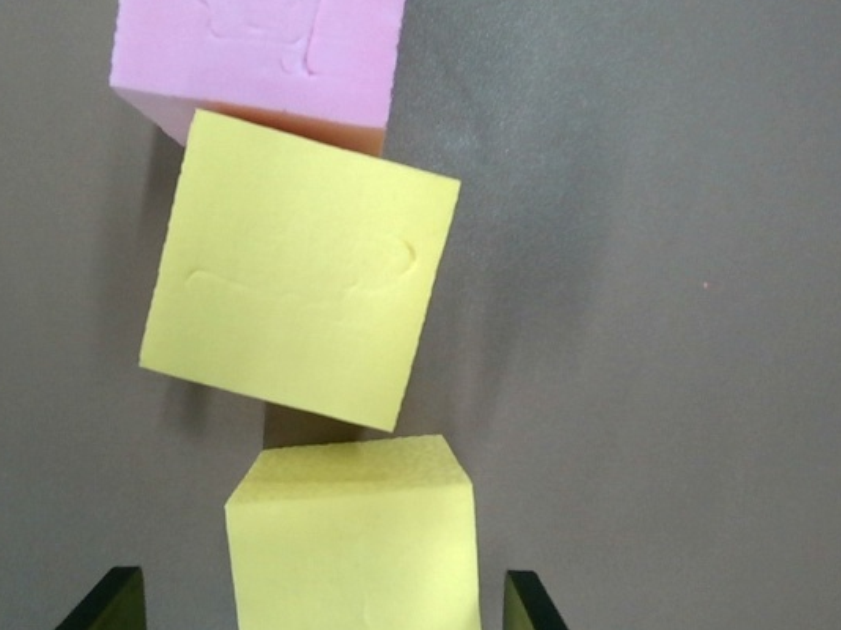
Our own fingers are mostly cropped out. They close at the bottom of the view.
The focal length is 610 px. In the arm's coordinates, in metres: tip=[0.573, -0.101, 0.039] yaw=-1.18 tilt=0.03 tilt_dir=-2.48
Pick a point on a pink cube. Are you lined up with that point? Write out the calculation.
Pink cube: pixel (265, 51)
Spot straight below the gripper: (324, 604)
Gap right in the image: about -0.008 m
Gap up in the image: about 0.136 m
Image right, in the arm's axes = (cos(yaw), sin(yaw)) = (cos(-1.18), sin(-1.18)) = (0.381, -0.925)
Image up, in the arm's axes = (-sin(yaw), cos(yaw)) = (0.925, 0.381)
Move = gap right * image right + gap up * image up = -0.008 * (0.381, -0.925) + 0.136 * (0.925, 0.381) = (0.123, 0.059) m
New position = tip + move = (0.573, -0.101) + (0.123, 0.059) = (0.696, -0.042) m
Length of the move = sqrt(0.123^2 + 0.059^2) = 0.136 m
Lined up (within 0.02 m)? 0.136 >= 0.02, so no
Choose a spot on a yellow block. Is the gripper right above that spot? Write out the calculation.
Yellow block: pixel (355, 581)
Spot straight below the gripper: (324, 604)
Gap right in the image: about 0.008 m
Gap up in the image: about 0.013 m
Image right, in the arm's axes = (cos(yaw), sin(yaw)) = (cos(-1.18), sin(-1.18)) = (0.381, -0.925)
Image up, in the arm's axes = (-sin(yaw), cos(yaw)) = (0.925, 0.381)
Move = gap right * image right + gap up * image up = 0.008 * (0.381, -0.925) + 0.013 * (0.925, 0.381) = (0.015, -0.002) m
New position = tip + move = (0.573, -0.101) + (0.015, -0.002) = (0.588, -0.103) m
Length of the move = sqrt(0.015^2 + (-0.002)^2) = 0.015 m
Lined up (within 0.02 m)? 0.015 < 0.02, so yes
